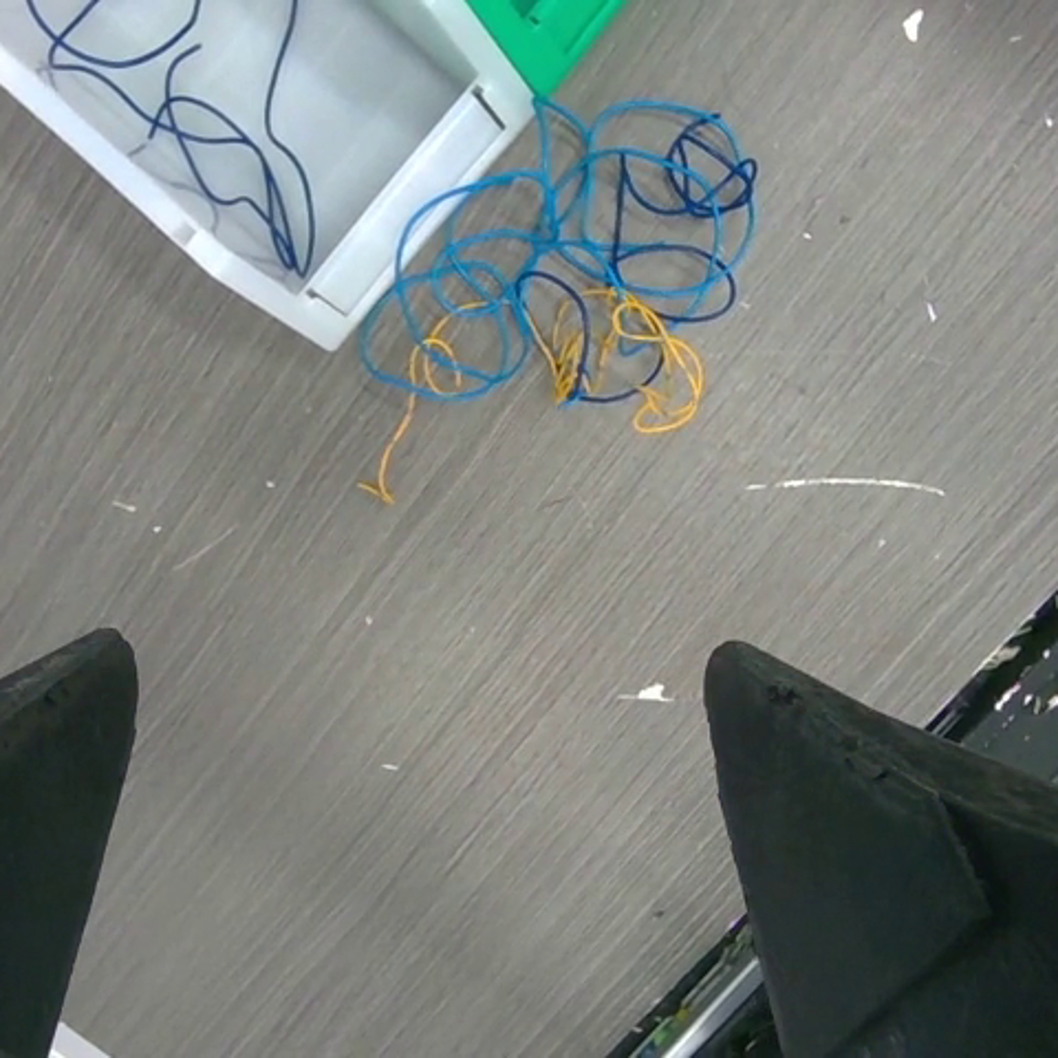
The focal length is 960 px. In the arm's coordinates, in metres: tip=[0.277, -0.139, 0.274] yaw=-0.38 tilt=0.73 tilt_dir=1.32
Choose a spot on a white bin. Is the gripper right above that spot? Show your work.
White bin: pixel (402, 93)
Going straight down, the gripper lands at: (496, 484)
Gap right in the image ~ -0.038 m
Gap up in the image ~ 0.156 m
Image right, in the arm's axes = (cos(yaw), sin(yaw)) = (cos(-0.38), sin(-0.38)) = (0.929, -0.371)
Image up, in the arm's axes = (-sin(yaw), cos(yaw)) = (0.371, 0.929)
Move = gap right * image right + gap up * image up = -0.038 * (0.929, -0.371) + 0.156 * (0.371, 0.929) = (0.023, 0.159) m
New position = tip + move = (0.277, -0.139) + (0.023, 0.159) = (0.300, 0.020) m
Distance to move = sqrt(0.023**2 + 0.159**2) = 0.161 m
Lined up (within 0.02 m)? 0.161 >= 0.02, so no
